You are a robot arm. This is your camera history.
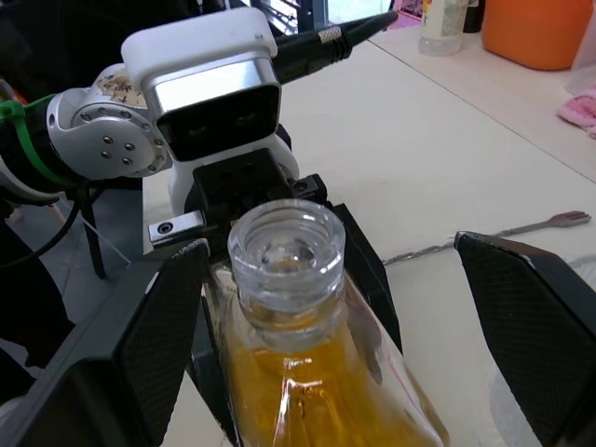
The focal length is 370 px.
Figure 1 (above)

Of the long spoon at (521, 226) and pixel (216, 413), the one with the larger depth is the long spoon at (521, 226).
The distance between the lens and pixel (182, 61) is 11 centimeters.
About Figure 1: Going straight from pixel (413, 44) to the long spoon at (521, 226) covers 43 centimeters.
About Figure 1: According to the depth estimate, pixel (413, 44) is 60 centimeters from the camera.
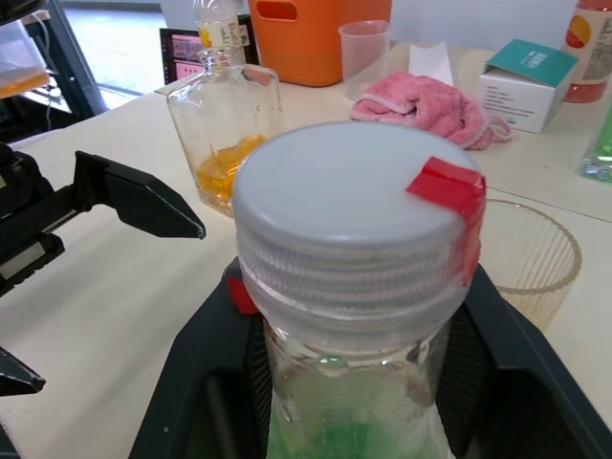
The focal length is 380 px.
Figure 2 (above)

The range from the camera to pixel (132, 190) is 17 centimeters.
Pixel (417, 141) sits 7 centimeters from the camera.
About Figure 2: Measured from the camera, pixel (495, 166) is 39 centimeters away.
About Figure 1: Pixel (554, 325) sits 6 centimeters from the camera.
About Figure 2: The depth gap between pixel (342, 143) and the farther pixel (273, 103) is 26 centimeters.
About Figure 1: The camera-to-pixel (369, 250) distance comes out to 14 centimeters.
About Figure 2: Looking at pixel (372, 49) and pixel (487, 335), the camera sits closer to pixel (487, 335).
